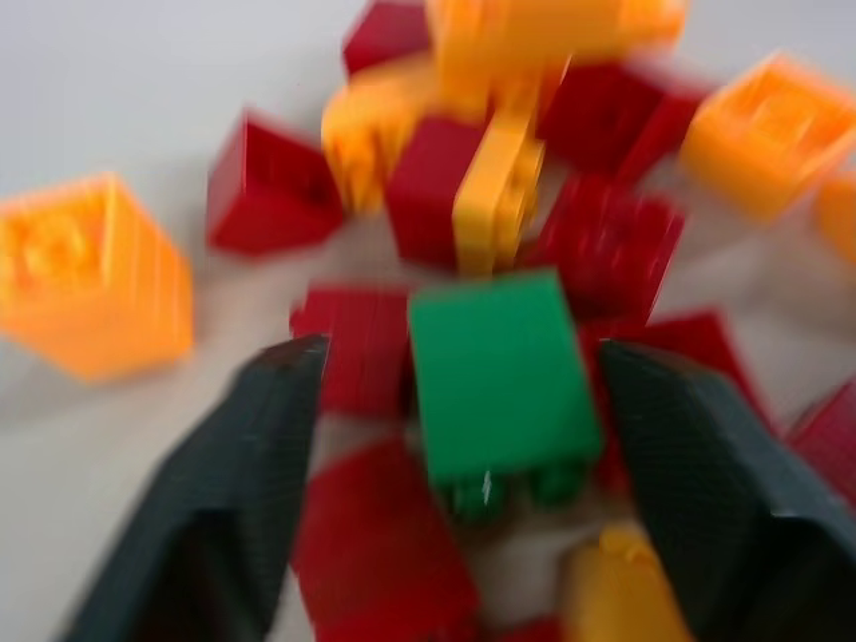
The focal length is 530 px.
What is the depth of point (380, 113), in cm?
15.1
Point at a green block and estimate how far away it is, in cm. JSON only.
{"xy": [506, 407], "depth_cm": 9.9}
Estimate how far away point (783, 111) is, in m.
0.143
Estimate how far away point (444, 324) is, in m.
0.111
